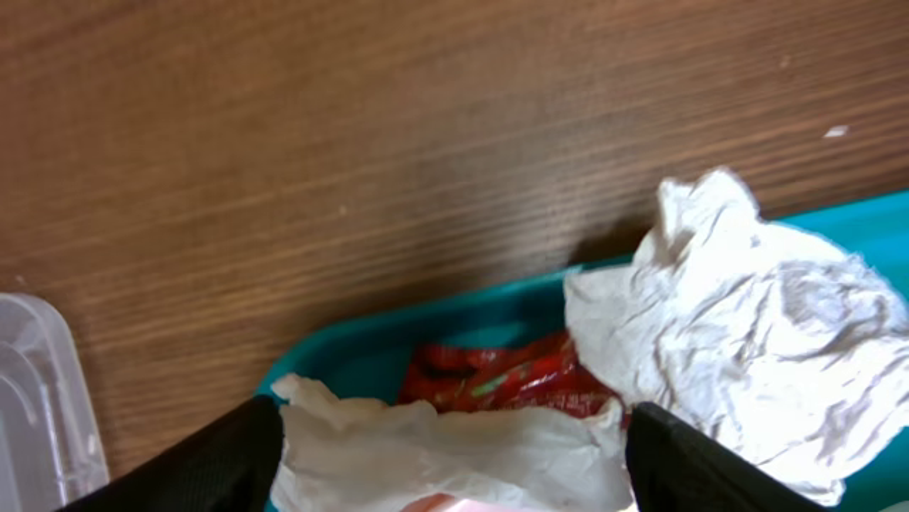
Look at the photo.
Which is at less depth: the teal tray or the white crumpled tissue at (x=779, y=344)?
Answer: The white crumpled tissue
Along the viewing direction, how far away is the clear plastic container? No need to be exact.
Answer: About 167 millimeters
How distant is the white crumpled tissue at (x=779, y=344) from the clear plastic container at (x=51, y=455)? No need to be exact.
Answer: About 238 millimeters
